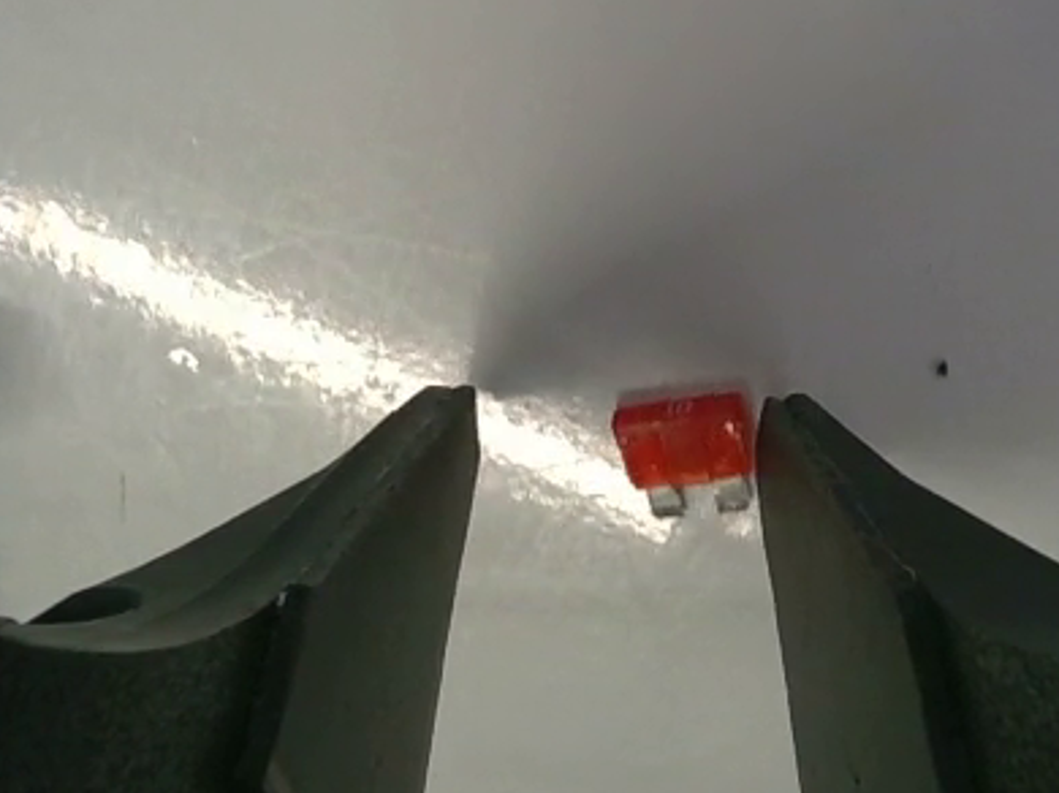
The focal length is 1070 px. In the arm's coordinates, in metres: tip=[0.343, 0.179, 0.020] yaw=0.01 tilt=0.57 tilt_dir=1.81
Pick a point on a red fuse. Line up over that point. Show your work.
Red fuse: pixel (685, 441)
Where the gripper would land: (600, 399)
Error right in the picture ≈ 0.013 m
Error up in the picture ≈ -0.005 m
Picture right, in the arm's axes = (cos(yaw), sin(yaw)) = (cos(0.01), sin(0.01)) = (1.000, 0.010)
Picture up, in the arm's axes = (-sin(yaw), cos(yaw)) = (-0.010, 1.000)
Move = error right × picture right + error up × picture up = 0.013 × (1.000, 0.010) + (-0.005) × (-0.010, 1.000) = (0.013, -0.005) m
New position = tip + move = (0.343, 0.179) + (0.013, -0.005) = (0.356, 0.174) m
Length of the move = √(0.013² + (-0.005)²) = 0.014 m
Lined up before moving (within 0.02 m)? 0.014 < 0.02, so yes
